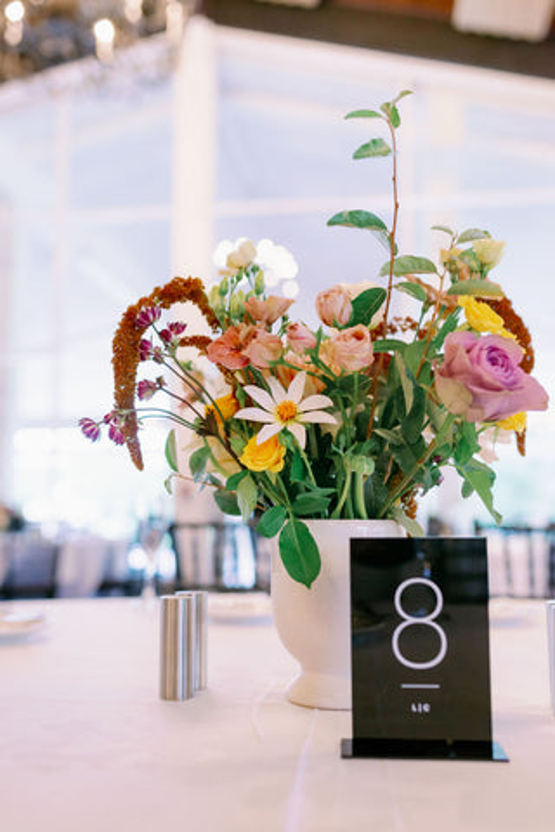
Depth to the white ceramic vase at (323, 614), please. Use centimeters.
About 104.8cm.
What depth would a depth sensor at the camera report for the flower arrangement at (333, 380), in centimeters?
About 103.7cm.
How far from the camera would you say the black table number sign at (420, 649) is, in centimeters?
About 94.4cm.
